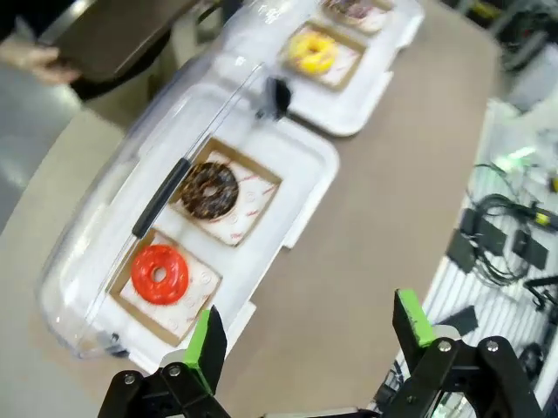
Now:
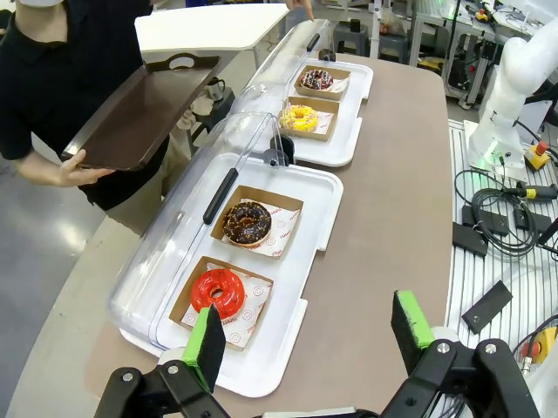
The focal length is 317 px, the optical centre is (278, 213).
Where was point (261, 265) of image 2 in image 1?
[215, 248]
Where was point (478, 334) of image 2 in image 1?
hidden
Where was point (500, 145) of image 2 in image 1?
[532, 155]
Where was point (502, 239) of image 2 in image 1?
[492, 260]
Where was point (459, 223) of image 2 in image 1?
[457, 228]
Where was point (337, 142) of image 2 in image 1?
[350, 99]
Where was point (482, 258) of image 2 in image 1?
[464, 275]
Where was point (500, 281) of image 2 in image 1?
[472, 306]
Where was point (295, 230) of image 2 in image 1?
[264, 210]
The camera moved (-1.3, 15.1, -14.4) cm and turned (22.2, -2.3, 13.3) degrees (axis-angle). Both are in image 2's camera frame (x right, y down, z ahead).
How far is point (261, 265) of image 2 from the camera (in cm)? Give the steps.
Same point in image 1: (215, 248)
Lens distortion: small
Without the rotation = (215, 248) rotated by (-22.2, 2.3, -13.3) degrees = (247, 398)
Parallax in y = 398 − 265 = 133 px
Pixels from centre = 398 − 213 = 185 px
Depth = (focal length × move down − pixels from centre × move ahead) / parallax = (317 × 15.1 − 185 × (-14.4)) / 133 = (4786.7 − (-2664)) / 133 = 7450.7 / 133 = 56.0 cm
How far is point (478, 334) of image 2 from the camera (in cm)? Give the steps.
Same point in image 1: hidden, so can't triangulate
Depth by eye ≈ 58.0 cm
